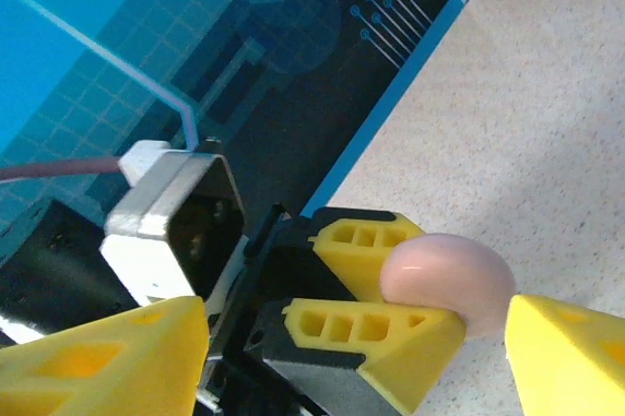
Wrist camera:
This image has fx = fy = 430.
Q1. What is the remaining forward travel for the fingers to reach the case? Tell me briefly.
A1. Around 4.2 centimeters to go.

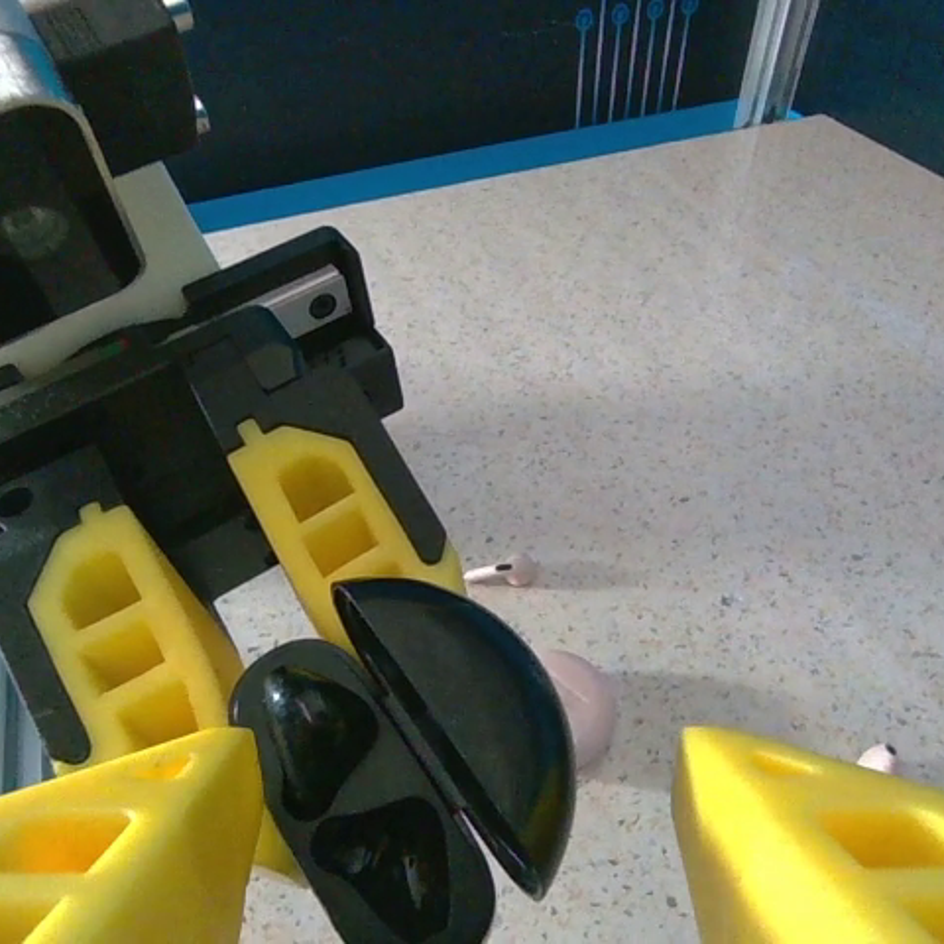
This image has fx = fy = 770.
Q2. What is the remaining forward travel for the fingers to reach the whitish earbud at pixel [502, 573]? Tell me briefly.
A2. Around 23.6 centimeters to go.

